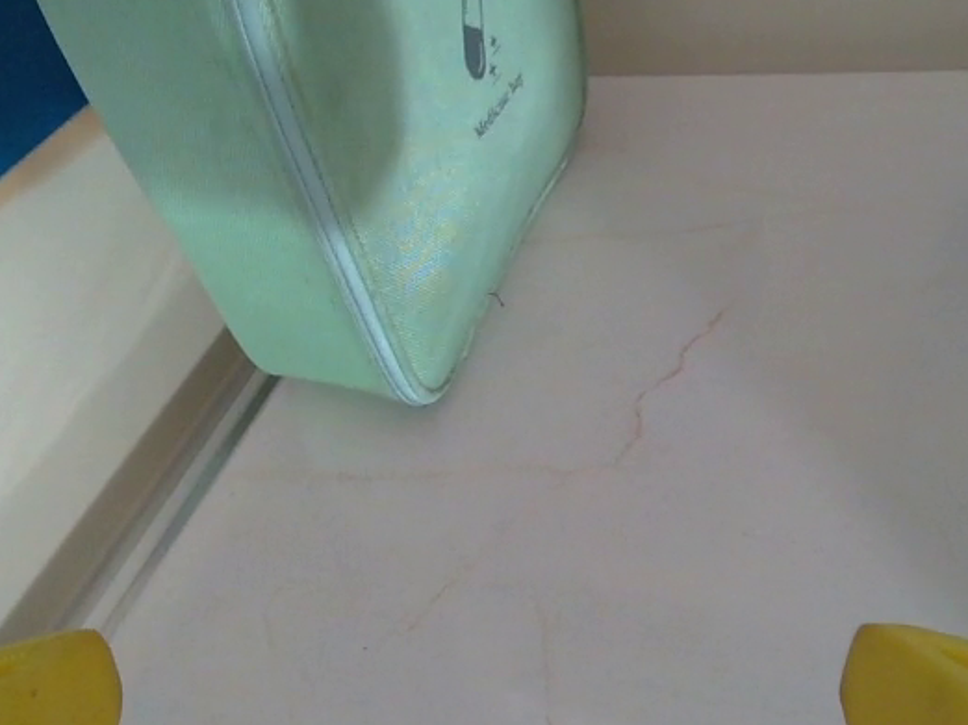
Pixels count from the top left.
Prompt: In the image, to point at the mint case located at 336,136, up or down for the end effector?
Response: up

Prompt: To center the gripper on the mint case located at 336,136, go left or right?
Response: left

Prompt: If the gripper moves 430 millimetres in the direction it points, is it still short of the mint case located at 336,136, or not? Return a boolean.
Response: False

